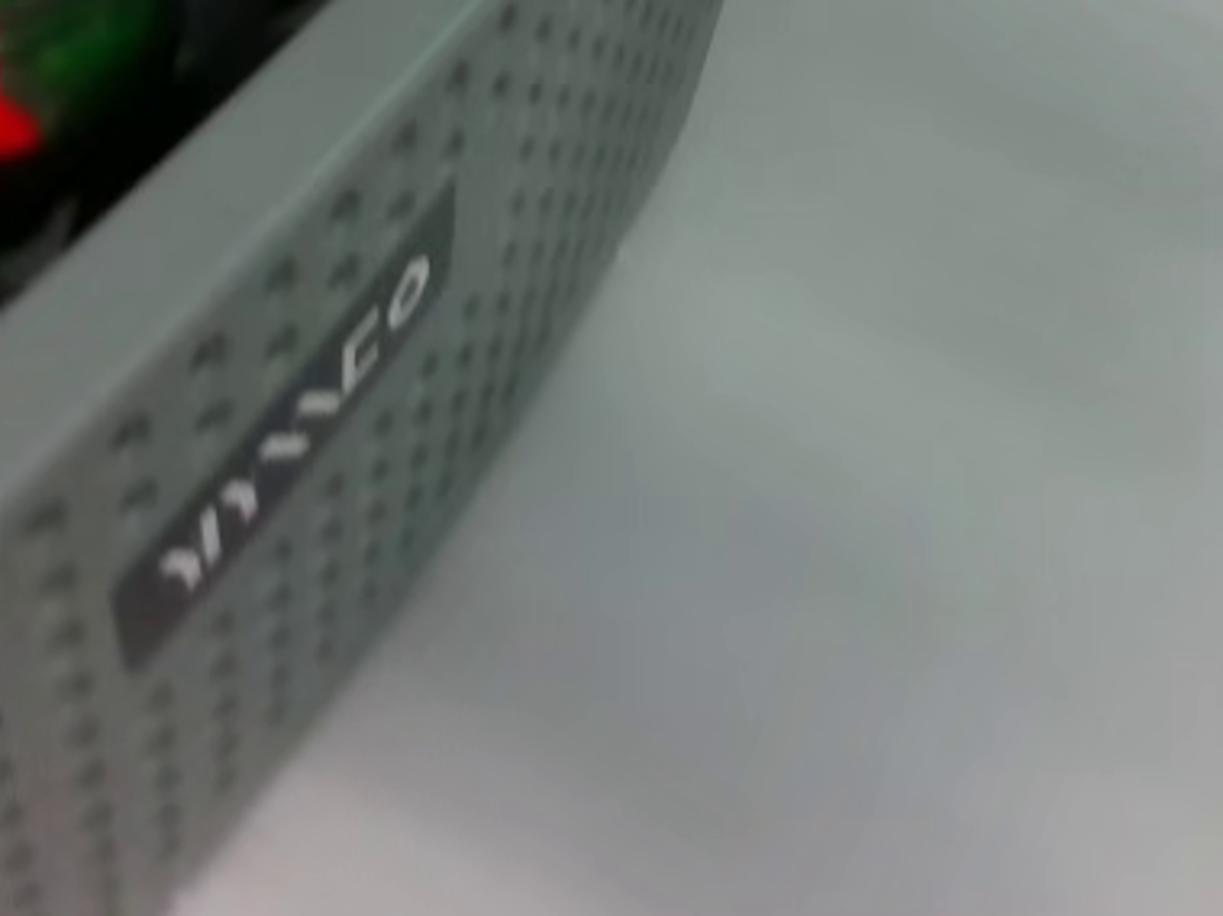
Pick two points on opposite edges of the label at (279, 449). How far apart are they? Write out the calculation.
True size ~ 5.7 cm
Opposite edges: (120, 643), (453, 240)
Apparent size = sqrt((453 - 120)**2 + (643 - 240)**2) = 523 px
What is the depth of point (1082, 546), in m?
0.33
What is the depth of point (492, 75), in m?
0.20
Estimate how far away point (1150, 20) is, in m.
0.41
